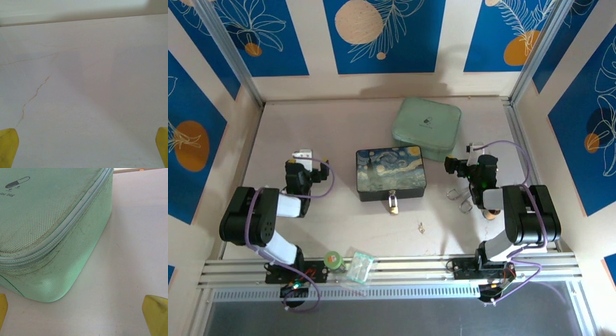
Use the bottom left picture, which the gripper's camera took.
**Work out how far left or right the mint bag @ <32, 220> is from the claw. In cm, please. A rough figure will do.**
4 centimeters left

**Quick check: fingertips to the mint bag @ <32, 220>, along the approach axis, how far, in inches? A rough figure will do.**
approx. 2 inches

